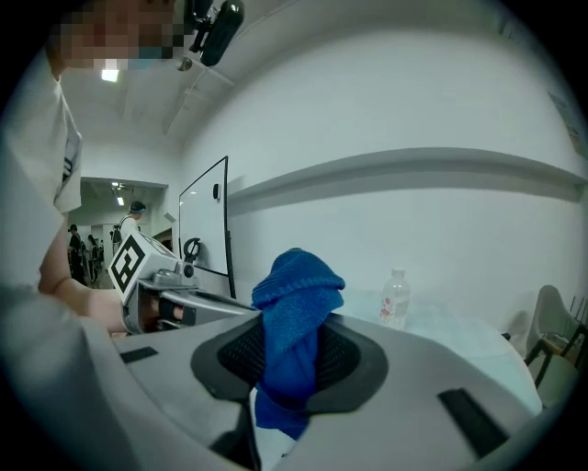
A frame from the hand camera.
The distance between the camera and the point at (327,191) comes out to 84.5 centimetres.
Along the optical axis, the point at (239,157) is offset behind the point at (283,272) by 96.9 centimetres.
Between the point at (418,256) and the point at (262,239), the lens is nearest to the point at (418,256).
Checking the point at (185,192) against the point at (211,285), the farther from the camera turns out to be the point at (211,285).
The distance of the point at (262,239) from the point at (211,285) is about 114.2 centimetres.
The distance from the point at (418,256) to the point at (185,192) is 220.7 centimetres.
